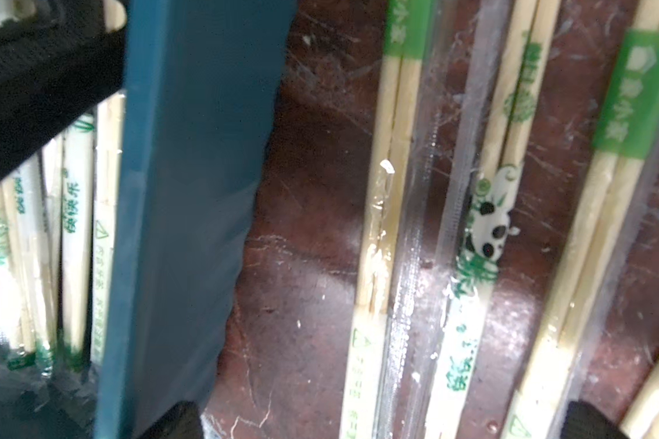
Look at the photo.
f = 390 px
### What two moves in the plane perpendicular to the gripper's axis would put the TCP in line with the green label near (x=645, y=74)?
You'd move 6 centimeters right and 7 centimeters up.

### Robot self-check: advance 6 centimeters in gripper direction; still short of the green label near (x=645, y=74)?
No.

